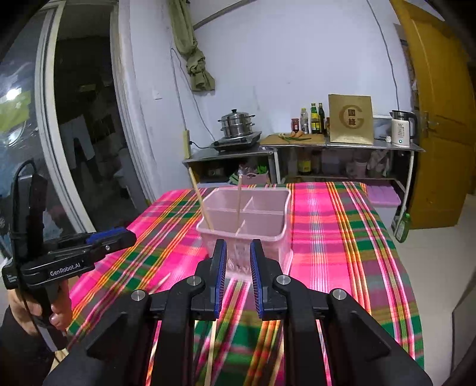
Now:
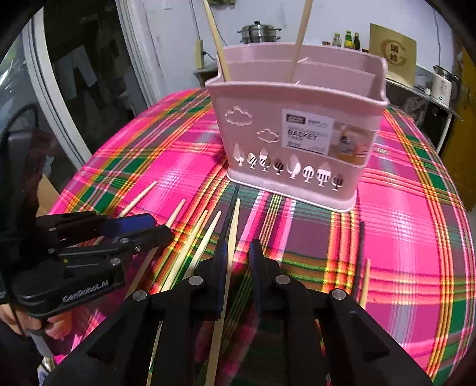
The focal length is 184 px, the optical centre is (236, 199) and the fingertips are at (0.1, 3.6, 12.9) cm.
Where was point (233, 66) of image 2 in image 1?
[212, 213]
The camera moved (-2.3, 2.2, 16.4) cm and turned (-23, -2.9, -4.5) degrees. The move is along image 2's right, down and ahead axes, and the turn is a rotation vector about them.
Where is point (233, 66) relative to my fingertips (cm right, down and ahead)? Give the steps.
In image 1: (212, 213)
Lens distortion: too large to triangulate
Estimated depth ≈ 14.4 cm
Right of the camera ≈ -0.3 cm
Down from the camera ≈ -12.9 cm
Offset = (right, down, depth) − fingertips = (-0.3, -12.9, 14.4) − (0.1, 3.6, 12.9) = (-0.4, -16.5, 1.5) cm
Between the fingers? no
